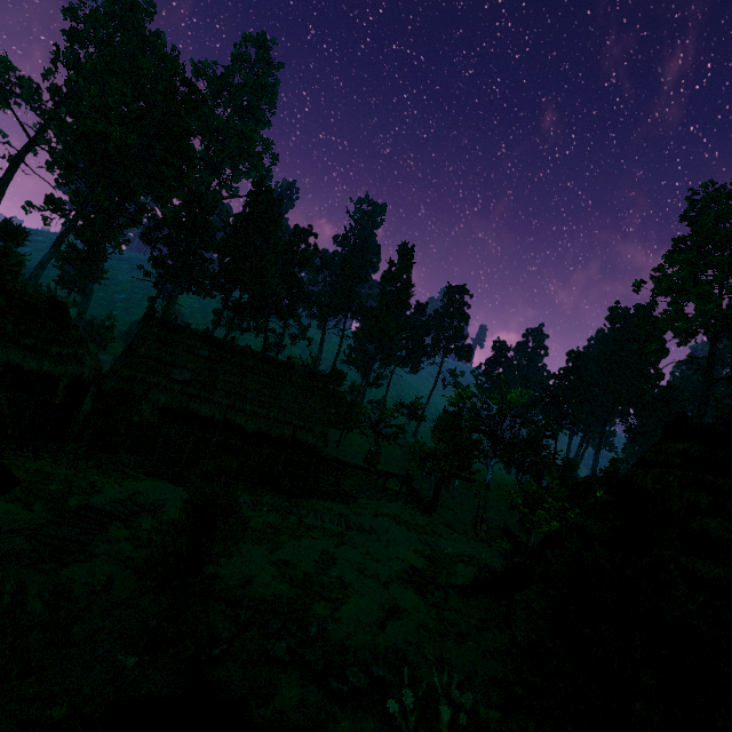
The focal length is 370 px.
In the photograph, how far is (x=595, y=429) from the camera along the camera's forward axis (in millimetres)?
66125

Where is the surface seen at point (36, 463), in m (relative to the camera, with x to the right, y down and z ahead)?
(-12.88, 3.82, 14.28)

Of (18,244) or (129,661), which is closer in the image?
(129,661)

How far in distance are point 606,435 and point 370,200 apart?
208ft

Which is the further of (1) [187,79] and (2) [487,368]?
(2) [487,368]

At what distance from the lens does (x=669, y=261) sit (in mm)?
57094

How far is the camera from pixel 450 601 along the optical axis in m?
12.7

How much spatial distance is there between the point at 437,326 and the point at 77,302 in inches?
2389

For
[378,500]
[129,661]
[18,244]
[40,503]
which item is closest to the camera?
[129,661]

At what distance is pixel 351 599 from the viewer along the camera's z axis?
11680mm

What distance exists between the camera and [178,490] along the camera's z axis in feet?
53.1

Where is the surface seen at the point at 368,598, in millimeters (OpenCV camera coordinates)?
(93, 7577, 11914)

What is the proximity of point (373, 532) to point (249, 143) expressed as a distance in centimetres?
5751

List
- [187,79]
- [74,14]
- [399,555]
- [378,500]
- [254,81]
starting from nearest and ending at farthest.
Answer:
1. [399,555]
2. [378,500]
3. [187,79]
4. [74,14]
5. [254,81]

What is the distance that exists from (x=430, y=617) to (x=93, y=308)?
86.8 metres

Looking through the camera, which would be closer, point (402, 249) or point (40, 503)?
point (40, 503)

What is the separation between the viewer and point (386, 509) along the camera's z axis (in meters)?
24.2

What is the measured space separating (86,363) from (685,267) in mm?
72803

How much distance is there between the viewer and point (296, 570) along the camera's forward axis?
12.4 m

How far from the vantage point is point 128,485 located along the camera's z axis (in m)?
15.1

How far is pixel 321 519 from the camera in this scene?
59.5 ft

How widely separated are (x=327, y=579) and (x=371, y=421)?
28404 millimetres

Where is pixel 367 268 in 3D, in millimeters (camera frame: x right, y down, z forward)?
(339, -19304, 72250)
